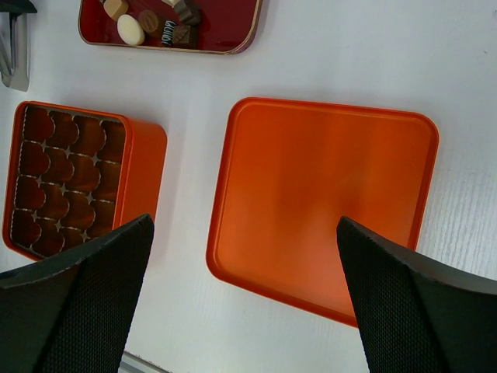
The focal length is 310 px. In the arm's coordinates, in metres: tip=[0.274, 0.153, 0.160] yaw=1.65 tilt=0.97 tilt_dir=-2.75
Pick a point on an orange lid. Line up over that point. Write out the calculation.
Orange lid: pixel (304, 165)
Where the gripper would land: (310, 209)
Gap right in the picture: about -0.005 m
Gap up in the picture: about 0.042 m
Picture right, in the arm's axes = (cos(yaw), sin(yaw)) = (cos(1.65), sin(1.65)) = (-0.079, 0.997)
Picture up, in the arm's axes = (-sin(yaw), cos(yaw)) = (-0.997, -0.079)
Move = gap right * picture right + gap up * picture up = -0.005 * (-0.079, 0.997) + 0.042 * (-0.997, -0.079) = (-0.041, -0.008) m
New position = tip + move = (0.274, 0.153) + (-0.041, -0.008) = (0.233, 0.145) m
Length of the move = sqrt((-0.041)^2 + (-0.008)^2) = 0.042 m
Lined up before moving (within 0.02 m)? 0.042 >= 0.02, so no
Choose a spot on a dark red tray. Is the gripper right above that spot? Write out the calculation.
Dark red tray: pixel (227, 29)
Where the gripper would land: (310, 209)
Gap right in the picture: about -0.083 m
Gap up in the picture: about 0.183 m
Picture right, in the arm's axes = (cos(yaw), sin(yaw)) = (cos(1.65), sin(1.65)) = (-0.079, 0.997)
Picture up, in the arm's axes = (-sin(yaw), cos(yaw)) = (-0.997, -0.079)
Move = gap right * picture right + gap up * picture up = -0.083 * (-0.079, 0.997) + 0.183 * (-0.997, -0.079) = (-0.176, -0.097) m
New position = tip + move = (0.274, 0.153) + (-0.176, -0.097) = (0.098, 0.056) m
Length of the move = sqrt((-0.176)^2 + (-0.097)^2) = 0.201 m
Lined up (within 0.02 m)? 0.201 >= 0.02, so no
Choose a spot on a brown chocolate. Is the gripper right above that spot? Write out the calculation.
Brown chocolate: pixel (185, 36)
Where the gripper would land: (310, 209)
Gap right in the picture: about -0.125 m
Gap up in the picture: about 0.177 m
Picture right, in the arm's axes = (cos(yaw), sin(yaw)) = (cos(1.65), sin(1.65)) = (-0.079, 0.997)
Picture up, in the arm's axes = (-sin(yaw), cos(yaw)) = (-0.997, -0.079)
Move = gap right * picture right + gap up * picture up = -0.125 * (-0.079, 0.997) + 0.177 * (-0.997, -0.079) = (-0.167, -0.139) m
New position = tip + move = (0.274, 0.153) + (-0.167, -0.139) = (0.107, 0.014) m
Length of the move = sqrt((-0.167)^2 + (-0.139)^2) = 0.217 m
Lined up (within 0.02 m)? 0.217 >= 0.02, so no
